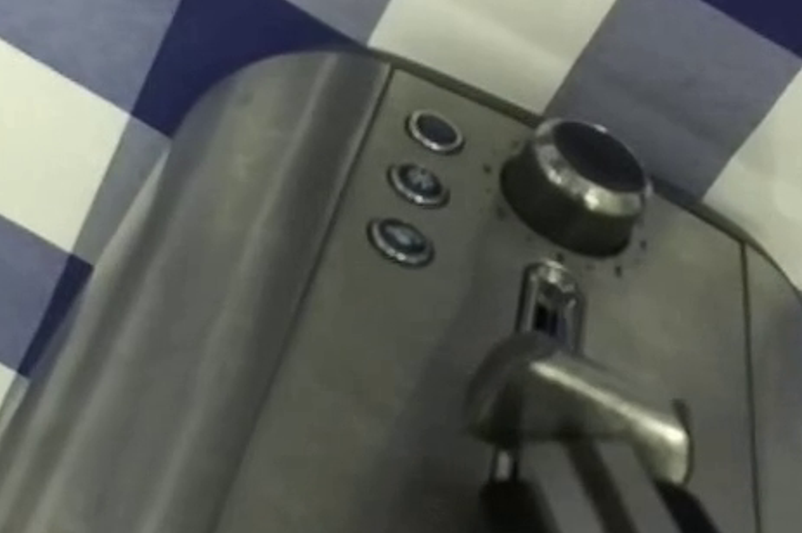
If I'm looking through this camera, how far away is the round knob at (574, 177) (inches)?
9 in.
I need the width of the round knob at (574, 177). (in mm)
25 mm.
